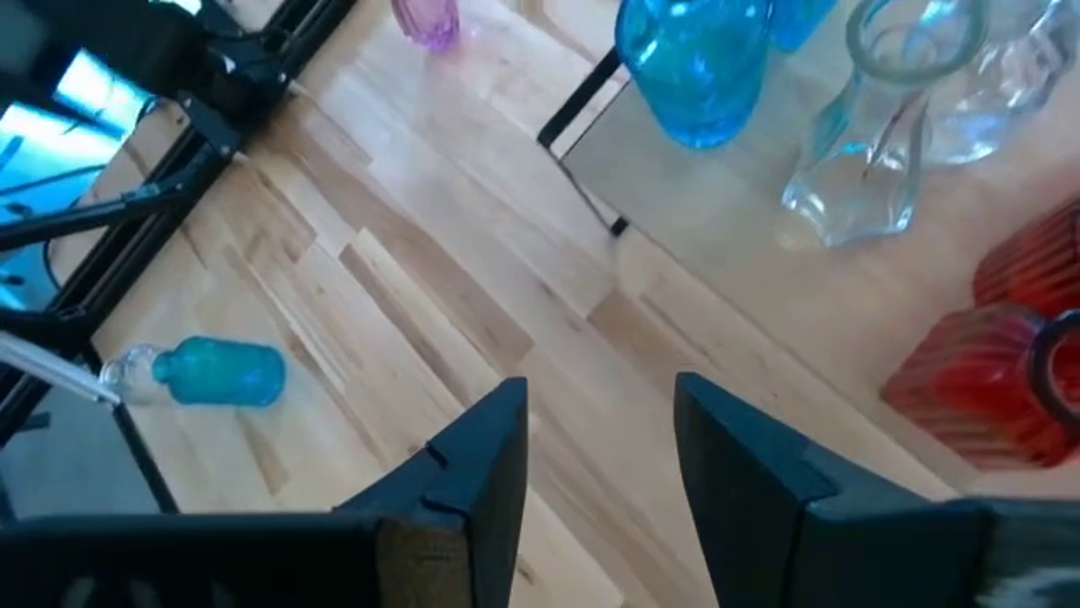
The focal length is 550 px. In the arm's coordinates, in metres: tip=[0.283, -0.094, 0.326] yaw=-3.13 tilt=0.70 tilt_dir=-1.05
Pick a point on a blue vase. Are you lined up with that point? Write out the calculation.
Blue vase: at (692, 43)
Going straight down, the gripper lands at: (733, 425)
Error right in the picture ≈ 0.012 m (measured in the arm's xy plane; from this camera angle, the point appears left of the landing spot)
Error up in the picture ≈ 0.157 m
Picture right, in the arm's axes = (cos(yaw), sin(yaw)) = (cos(-3.13), sin(-3.13)) = (-1.000, -0.012)
Picture up, in the arm's axes = (-sin(yaw), cos(yaw)) = (0.012, -1.000)
Move = error right × picture right + error up × picture up = 0.012 × (-1.000, -0.012) + 0.157 × (0.012, -1.000) = (-0.010, -0.157) m
Target = tip + move = (0.283, -0.094) + (-0.010, -0.157) = (0.273, -0.251) m
Distance to move = √((-0.010)² + (-0.157)²) = 0.157 m
Lined up (within 0.02 m)? 0.157 ≥ 0.02, so no
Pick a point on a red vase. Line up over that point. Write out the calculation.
Red vase: at (984, 385)
Going straight down, the gripper lands at: (733, 425)
Error right in the picture ≈ 0.098 m
Error up in the picture ≈ 0.009 m
Picture right, in the arm's axes = (cos(yaw), sin(yaw)) = (cos(-3.13), sin(-3.13)) = (-1.000, -0.012)
Picture up, in the arm's axes = (-sin(yaw), cos(yaw)) = (0.012, -1.000)
Move = error right × picture right + error up × picture up = 0.098 × (-1.000, -0.012) + 0.009 × (0.012, -1.000) = (-0.098, -0.010) m
Target = tip + move = (0.283, -0.094) + (-0.098, -0.010) = (0.185, -0.104) m
Distance to move = √((-0.098)² + (-0.010)²) = 0.099 m
Lined up before moving (within 0.02 m)? 0.099 ≥ 0.02, so no
